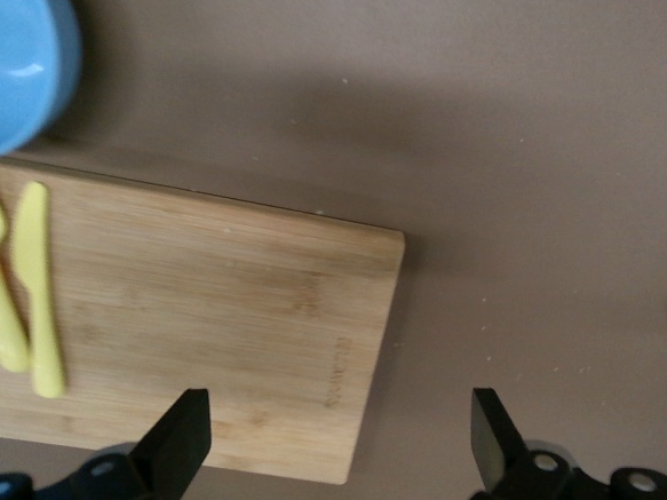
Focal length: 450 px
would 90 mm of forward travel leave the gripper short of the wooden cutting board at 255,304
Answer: Yes.
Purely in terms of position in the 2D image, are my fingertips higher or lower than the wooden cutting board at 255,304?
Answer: Lower.
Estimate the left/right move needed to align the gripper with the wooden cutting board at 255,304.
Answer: Left 69 mm.
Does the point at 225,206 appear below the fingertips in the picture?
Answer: No.
